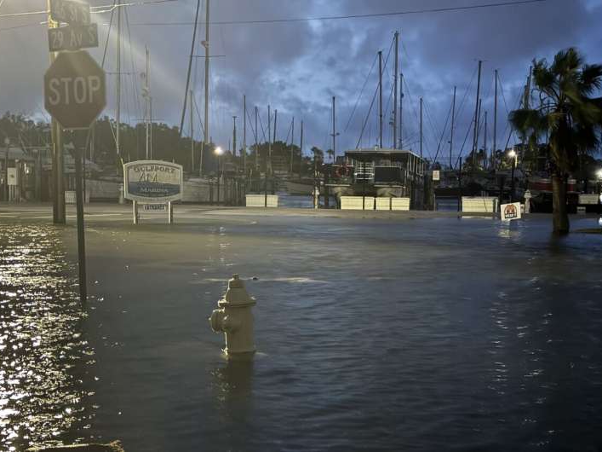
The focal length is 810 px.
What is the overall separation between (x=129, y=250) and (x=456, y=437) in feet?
47.0

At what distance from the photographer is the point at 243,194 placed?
196ft

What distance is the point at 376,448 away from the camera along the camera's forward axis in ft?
16.1

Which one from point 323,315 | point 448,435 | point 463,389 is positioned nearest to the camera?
point 448,435

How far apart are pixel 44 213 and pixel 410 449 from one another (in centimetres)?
3270

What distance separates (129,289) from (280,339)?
4364 millimetres

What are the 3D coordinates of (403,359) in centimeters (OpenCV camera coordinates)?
(94, 122, 742)

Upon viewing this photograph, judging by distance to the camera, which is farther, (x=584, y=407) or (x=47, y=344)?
(x=47, y=344)

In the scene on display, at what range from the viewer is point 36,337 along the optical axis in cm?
823

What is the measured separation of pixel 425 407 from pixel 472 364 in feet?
5.08

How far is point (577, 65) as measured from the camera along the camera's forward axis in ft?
85.3

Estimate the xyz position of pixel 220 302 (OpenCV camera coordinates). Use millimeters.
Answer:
(-726, 691, 7336)

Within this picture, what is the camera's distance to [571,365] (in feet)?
23.9

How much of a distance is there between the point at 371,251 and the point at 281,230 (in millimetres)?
8206

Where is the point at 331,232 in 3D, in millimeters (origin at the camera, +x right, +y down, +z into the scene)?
(1002, 209, 26438)

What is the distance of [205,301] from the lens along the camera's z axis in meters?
10.9

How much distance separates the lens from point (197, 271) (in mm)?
14429

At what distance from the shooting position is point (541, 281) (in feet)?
44.4

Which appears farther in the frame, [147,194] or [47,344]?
[147,194]

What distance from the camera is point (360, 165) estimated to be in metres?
54.5

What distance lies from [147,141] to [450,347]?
50.4 metres

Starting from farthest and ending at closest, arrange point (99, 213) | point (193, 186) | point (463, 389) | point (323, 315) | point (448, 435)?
point (193, 186), point (99, 213), point (323, 315), point (463, 389), point (448, 435)
